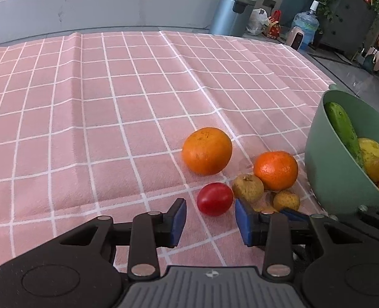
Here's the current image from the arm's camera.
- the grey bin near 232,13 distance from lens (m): 1.287
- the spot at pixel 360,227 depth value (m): 0.117
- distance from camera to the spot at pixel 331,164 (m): 0.175
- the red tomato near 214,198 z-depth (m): 0.176
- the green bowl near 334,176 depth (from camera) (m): 0.174
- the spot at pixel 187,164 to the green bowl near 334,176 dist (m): 0.133
